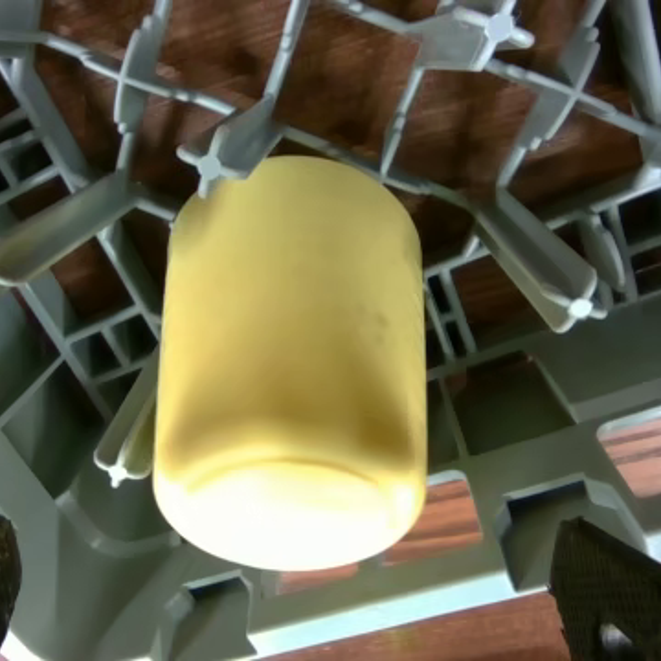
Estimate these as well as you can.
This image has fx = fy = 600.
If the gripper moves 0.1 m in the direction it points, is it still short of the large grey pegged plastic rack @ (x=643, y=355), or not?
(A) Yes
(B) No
B
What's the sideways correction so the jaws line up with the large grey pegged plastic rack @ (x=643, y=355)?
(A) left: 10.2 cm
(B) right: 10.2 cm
B
